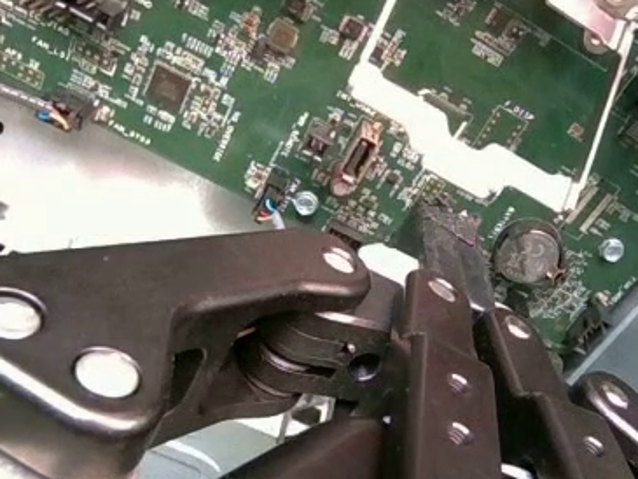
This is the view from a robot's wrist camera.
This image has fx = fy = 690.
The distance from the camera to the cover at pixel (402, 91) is 20.4 cm.
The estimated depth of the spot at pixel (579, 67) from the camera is 19.4 cm.
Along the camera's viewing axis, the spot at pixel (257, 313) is 9.9 cm out.
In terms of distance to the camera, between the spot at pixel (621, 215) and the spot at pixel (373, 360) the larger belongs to the spot at pixel (621, 215).
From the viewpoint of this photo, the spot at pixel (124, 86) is 21.3 cm away.
